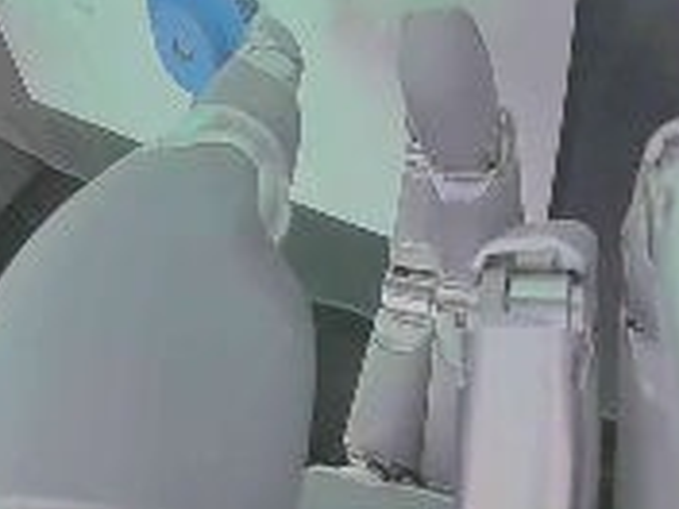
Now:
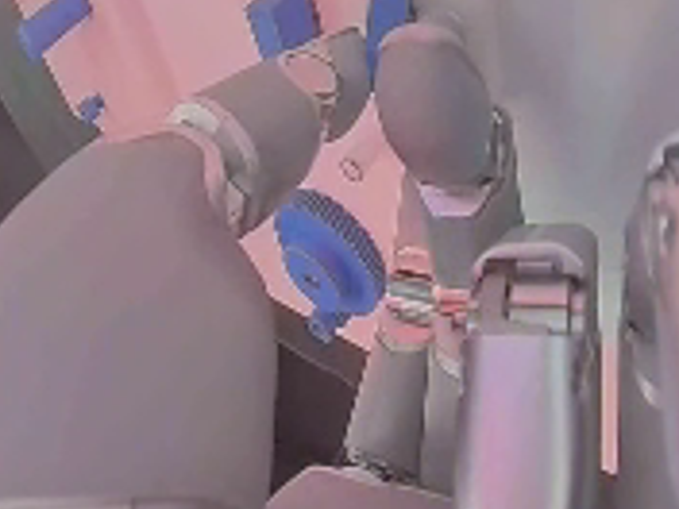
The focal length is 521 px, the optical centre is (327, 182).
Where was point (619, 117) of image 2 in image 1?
out of view
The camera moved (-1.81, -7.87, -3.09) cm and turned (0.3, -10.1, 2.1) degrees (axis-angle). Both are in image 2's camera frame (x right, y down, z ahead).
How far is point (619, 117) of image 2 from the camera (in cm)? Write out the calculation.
Match in image 1: out of view, so can't triangulate
Depth ≈ 11.9 cm
